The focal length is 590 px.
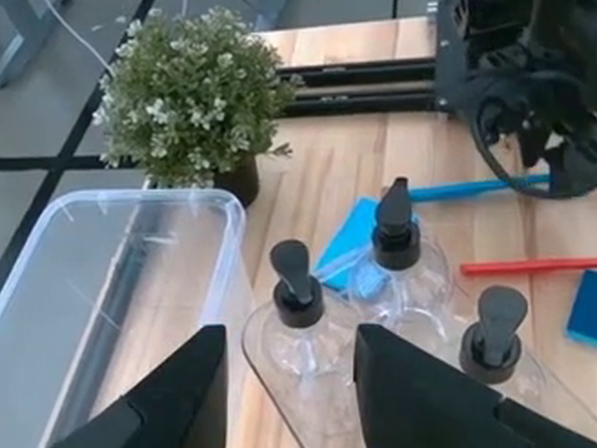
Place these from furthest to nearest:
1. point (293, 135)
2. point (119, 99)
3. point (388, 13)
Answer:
1. point (388, 13)
2. point (293, 135)
3. point (119, 99)

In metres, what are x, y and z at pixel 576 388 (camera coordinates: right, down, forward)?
(0.217, 0.130, 0.478)

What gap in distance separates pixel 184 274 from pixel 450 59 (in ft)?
1.325

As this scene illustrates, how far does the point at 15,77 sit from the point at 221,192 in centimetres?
258.3

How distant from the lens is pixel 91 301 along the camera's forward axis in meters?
0.572

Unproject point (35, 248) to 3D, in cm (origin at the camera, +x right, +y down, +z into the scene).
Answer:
(-22.4, 2.1, 48.1)

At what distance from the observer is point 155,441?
6.2 centimetres

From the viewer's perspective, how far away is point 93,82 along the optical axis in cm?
248.0

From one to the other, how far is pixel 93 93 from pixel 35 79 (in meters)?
0.391

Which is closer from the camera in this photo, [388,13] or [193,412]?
[193,412]

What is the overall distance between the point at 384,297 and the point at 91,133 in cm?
207.3

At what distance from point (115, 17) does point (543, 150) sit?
2648 mm

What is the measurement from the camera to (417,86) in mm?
722

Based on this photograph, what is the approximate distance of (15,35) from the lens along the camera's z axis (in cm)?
286.6

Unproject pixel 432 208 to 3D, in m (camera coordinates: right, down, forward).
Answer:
(0.134, -0.015, 0.618)

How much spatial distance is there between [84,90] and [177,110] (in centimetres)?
216.8

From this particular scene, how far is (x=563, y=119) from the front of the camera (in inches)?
19.34

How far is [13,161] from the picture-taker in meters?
2.233

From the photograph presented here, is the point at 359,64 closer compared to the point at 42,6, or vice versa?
the point at 359,64

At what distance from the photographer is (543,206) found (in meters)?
0.595

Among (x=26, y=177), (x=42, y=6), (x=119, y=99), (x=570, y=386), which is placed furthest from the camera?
(x=42, y=6)

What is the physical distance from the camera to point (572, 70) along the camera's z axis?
1.496ft

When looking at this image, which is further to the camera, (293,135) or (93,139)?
(93,139)
